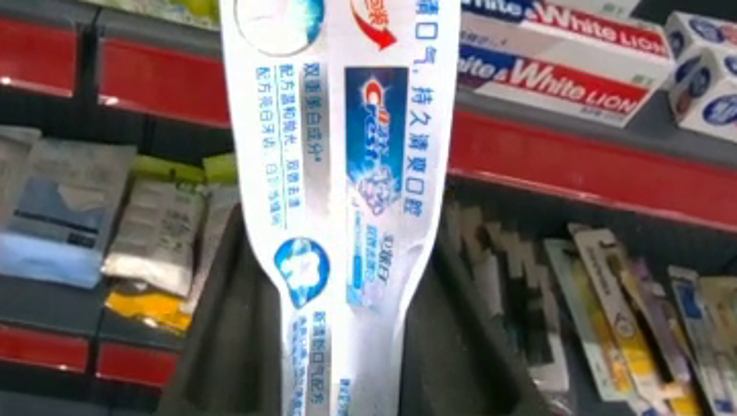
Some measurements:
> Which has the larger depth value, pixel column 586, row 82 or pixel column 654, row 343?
Pixel column 654, row 343.
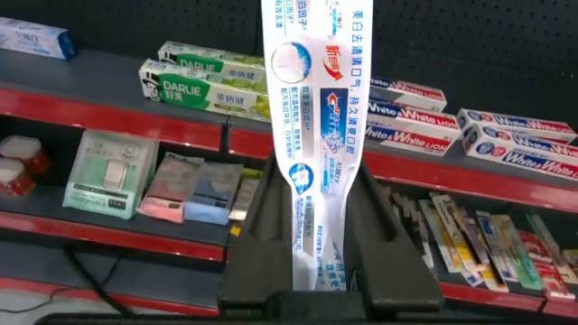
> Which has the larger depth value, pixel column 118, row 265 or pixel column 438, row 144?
Pixel column 118, row 265.
